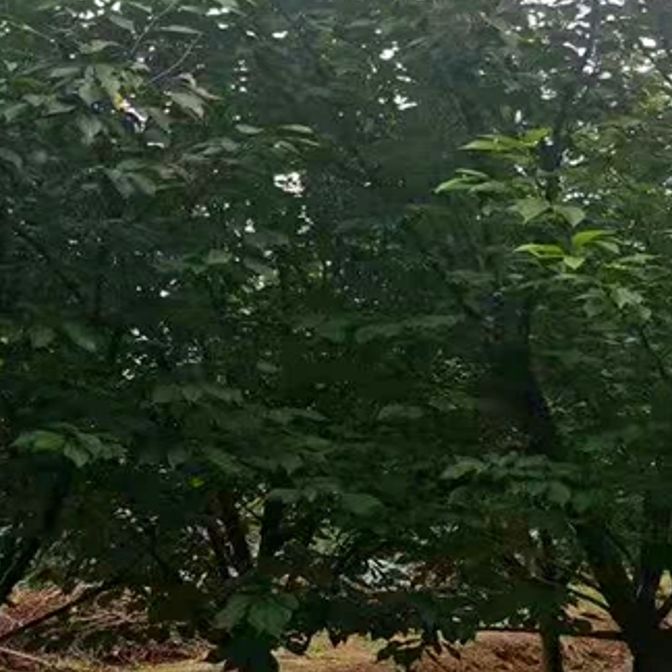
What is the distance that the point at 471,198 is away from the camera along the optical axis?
5.01 m

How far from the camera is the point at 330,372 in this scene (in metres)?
5.38

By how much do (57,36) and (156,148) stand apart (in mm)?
500

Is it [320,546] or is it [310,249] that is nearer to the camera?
[310,249]

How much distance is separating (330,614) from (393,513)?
53 cm

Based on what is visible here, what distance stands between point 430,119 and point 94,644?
401 centimetres

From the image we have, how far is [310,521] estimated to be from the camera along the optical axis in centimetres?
561

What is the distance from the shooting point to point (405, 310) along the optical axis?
5.26 metres

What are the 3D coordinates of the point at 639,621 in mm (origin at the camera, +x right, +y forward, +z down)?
(1456, 5820, 1368)

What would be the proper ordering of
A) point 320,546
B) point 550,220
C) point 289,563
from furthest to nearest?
1. point 320,546
2. point 289,563
3. point 550,220

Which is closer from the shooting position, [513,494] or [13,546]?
[513,494]

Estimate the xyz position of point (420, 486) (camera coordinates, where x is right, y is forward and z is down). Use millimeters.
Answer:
(349, 5084, 618)

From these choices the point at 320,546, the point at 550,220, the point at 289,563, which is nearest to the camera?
the point at 550,220

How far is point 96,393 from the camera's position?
4707 mm

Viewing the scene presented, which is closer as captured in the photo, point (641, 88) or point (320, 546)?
point (641, 88)

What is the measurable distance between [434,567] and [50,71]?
2.95 metres

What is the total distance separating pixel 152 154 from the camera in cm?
452

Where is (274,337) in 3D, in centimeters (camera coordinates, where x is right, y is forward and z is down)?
(-26, 547, 0)

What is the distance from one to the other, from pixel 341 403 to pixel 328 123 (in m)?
1.26

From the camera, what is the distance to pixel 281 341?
543cm

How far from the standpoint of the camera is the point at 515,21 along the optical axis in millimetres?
4928

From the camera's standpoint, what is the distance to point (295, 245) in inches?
214

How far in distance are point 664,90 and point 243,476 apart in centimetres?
236
